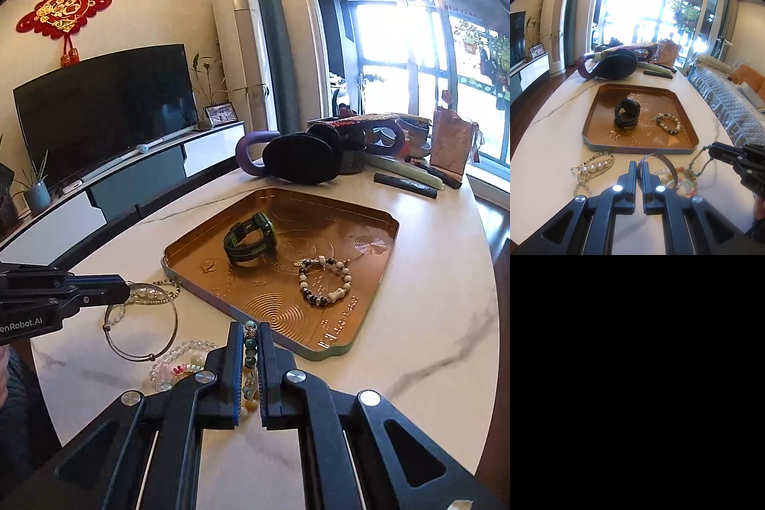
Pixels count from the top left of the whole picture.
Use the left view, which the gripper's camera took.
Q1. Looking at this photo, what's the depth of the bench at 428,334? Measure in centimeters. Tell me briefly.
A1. In camera coordinates, the bench at 428,334 has a depth of 18cm.

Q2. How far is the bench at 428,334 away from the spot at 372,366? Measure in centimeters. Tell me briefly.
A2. The straight-line distance between the bench at 428,334 and the spot at 372,366 is 7cm.

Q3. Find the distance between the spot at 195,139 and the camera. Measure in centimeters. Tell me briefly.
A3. In this image, the depth of the spot at 195,139 is roughly 134cm.

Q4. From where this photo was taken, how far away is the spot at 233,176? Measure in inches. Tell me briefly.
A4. Along the camera's viewing axis, the spot at 233,176 is 22in out.

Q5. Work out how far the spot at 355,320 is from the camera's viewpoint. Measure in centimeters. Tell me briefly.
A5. The spot at 355,320 has a depth from the camera of 21cm.

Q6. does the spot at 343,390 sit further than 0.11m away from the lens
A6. Yes.

